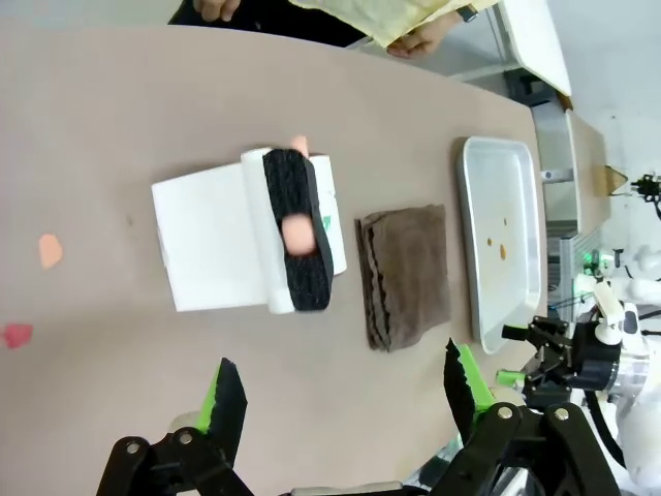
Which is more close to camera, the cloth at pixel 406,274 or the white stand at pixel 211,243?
white stand
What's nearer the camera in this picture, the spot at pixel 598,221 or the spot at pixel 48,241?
spot at pixel 48,241
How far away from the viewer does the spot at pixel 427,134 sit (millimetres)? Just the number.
500
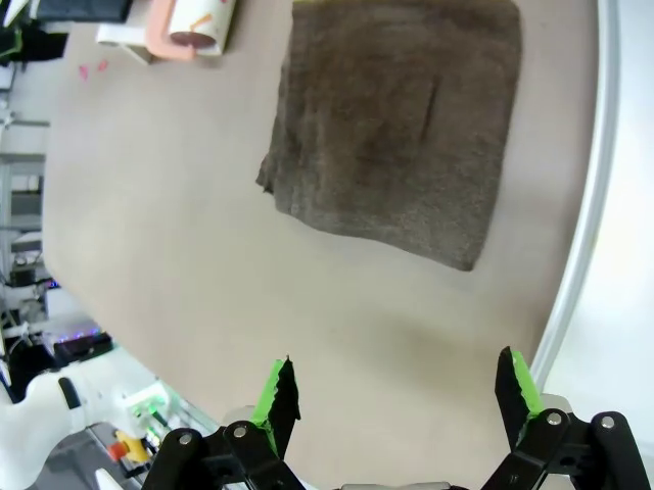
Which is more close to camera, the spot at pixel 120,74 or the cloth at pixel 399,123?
cloth at pixel 399,123
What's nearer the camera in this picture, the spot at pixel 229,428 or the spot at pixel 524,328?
spot at pixel 229,428
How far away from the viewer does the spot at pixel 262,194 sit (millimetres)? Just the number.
279
